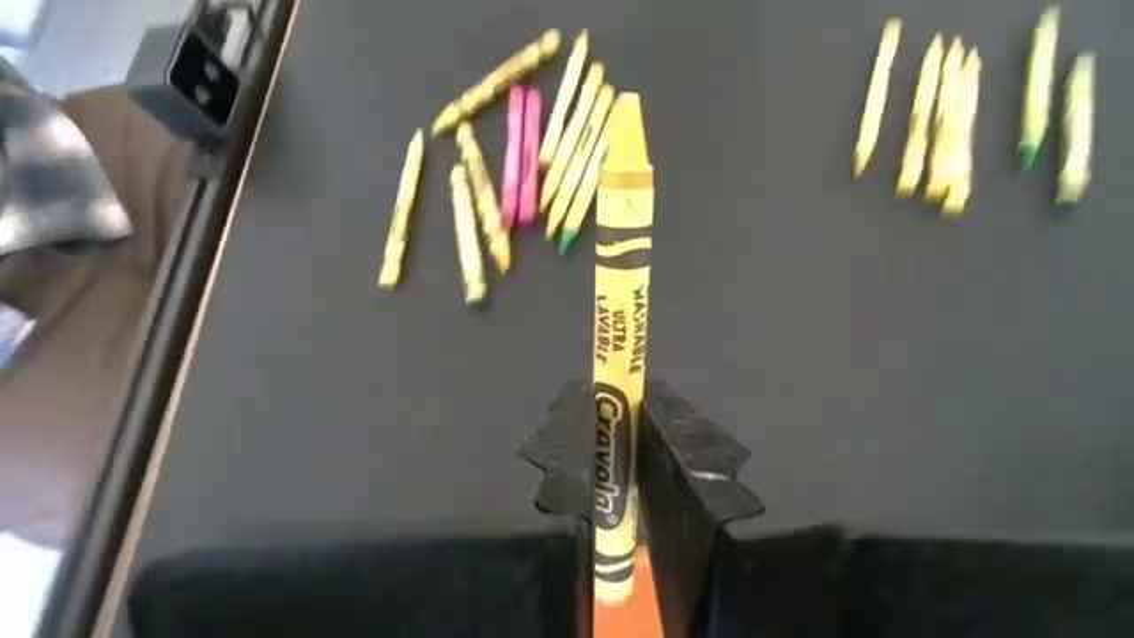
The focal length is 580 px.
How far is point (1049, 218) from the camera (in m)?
0.273
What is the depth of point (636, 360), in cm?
9.6
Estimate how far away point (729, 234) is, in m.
0.290
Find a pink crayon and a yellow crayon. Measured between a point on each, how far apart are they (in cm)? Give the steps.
Pink crayon: at (534, 105), depth ≈ 32.8 cm
Yellow crayon: at (541, 50), depth ≈ 34.1 cm
Gap across the image ≈ 3.8 cm
Depth gap = 34.1 - 32.8 = 1.3 cm
Distance = √(gap across the image² + depth gap²) = √(3.8² + 1.3²) = 4.0 cm
